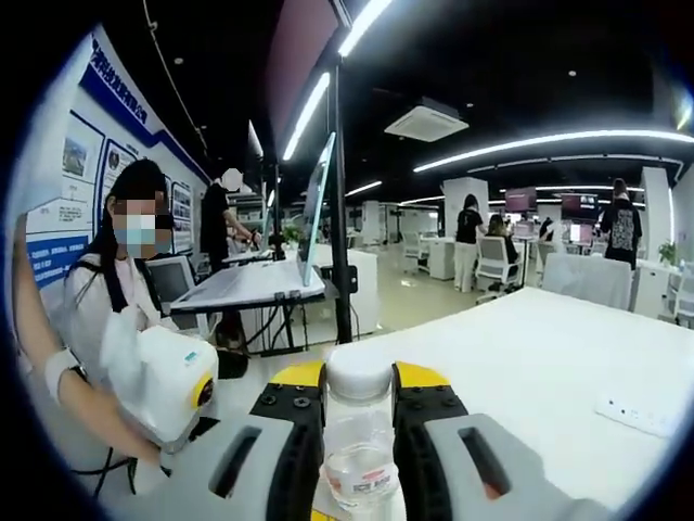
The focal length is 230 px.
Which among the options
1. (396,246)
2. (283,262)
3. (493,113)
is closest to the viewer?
(283,262)

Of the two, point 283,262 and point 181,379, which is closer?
point 181,379

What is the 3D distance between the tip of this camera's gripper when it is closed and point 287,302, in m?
0.22

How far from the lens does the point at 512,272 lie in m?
2.40

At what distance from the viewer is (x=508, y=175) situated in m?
4.16

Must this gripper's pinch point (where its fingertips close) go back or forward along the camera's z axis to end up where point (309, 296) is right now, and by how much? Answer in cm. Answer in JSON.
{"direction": "forward", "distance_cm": 20.8}

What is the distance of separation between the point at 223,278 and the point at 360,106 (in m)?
2.97

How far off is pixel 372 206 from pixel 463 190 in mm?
2171

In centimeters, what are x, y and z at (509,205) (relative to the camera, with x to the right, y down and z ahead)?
(225.5, -88.1, 280.3)

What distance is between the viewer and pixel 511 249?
227.0cm

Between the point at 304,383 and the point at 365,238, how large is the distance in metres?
5.31

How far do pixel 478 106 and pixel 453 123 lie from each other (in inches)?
17.58

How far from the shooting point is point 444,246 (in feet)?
12.32

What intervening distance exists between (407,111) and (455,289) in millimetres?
2787

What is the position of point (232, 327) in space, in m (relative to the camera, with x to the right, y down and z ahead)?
(-0.982, 0.490, 1.556)

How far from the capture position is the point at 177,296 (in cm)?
101.7

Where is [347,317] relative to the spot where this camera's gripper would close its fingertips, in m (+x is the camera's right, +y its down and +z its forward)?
(-0.036, 0.070, 0.406)

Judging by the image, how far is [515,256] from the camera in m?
2.28

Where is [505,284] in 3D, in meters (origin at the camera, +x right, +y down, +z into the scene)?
(1.943, 0.266, 2.557)

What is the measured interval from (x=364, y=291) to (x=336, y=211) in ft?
5.05

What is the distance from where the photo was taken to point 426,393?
7.7 centimetres

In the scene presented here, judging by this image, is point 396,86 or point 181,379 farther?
point 396,86

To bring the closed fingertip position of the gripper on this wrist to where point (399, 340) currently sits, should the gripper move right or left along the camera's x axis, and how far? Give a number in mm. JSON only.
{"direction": "right", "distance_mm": 77}

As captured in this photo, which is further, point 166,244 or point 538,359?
point 166,244

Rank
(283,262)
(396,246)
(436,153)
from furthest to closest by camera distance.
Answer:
(396,246) > (436,153) > (283,262)

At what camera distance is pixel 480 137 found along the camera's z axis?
9.803 ft

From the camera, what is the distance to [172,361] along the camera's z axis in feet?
0.28
